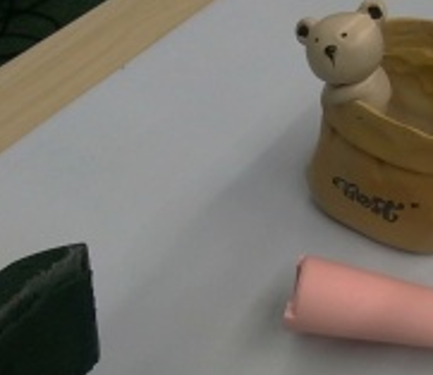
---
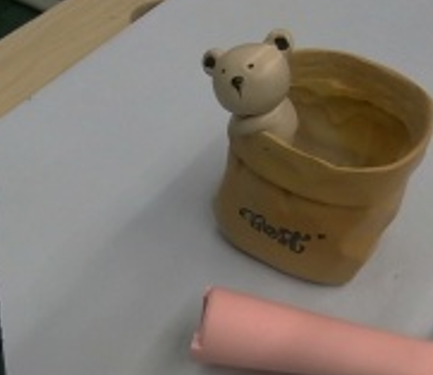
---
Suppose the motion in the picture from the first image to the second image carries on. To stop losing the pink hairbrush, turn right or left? Left.
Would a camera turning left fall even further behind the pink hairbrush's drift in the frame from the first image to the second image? No.
